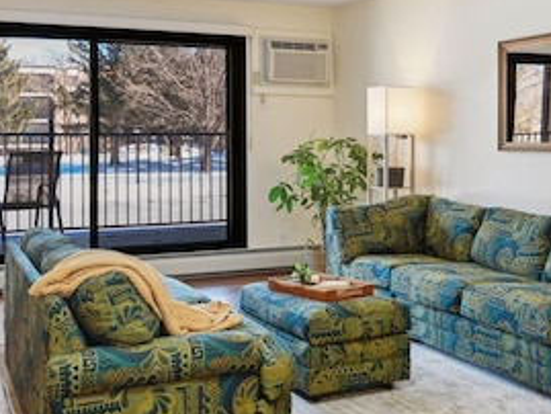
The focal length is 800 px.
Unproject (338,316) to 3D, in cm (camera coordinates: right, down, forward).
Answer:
(30, 51, 381)

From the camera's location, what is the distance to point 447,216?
5332 millimetres

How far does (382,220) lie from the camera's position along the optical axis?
544cm

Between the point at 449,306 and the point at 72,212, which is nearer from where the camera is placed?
the point at 449,306

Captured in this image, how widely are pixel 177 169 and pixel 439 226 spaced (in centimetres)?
287

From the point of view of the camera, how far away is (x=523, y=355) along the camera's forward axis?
3888 millimetres

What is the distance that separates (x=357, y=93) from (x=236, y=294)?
7.10 ft

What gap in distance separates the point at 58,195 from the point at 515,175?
12.4 ft

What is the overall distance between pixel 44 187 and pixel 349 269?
9.51 feet

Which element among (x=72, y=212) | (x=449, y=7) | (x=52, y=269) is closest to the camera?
(x=52, y=269)

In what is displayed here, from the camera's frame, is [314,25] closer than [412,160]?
No

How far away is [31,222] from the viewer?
6902mm

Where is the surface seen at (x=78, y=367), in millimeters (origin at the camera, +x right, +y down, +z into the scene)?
(-644, 522, 2720)

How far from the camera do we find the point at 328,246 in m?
5.55

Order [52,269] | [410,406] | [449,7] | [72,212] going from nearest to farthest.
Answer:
1. [52,269]
2. [410,406]
3. [449,7]
4. [72,212]

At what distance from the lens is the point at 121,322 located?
2863 mm

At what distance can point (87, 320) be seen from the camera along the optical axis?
9.36 feet

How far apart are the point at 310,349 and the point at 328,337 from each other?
0.10m

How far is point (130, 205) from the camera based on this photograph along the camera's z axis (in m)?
7.33

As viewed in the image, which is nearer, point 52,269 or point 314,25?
point 52,269

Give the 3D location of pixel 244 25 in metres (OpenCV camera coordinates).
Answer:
(-0.28, -1.64, 7.11)

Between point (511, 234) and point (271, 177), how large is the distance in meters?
3.07

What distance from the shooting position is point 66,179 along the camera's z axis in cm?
689
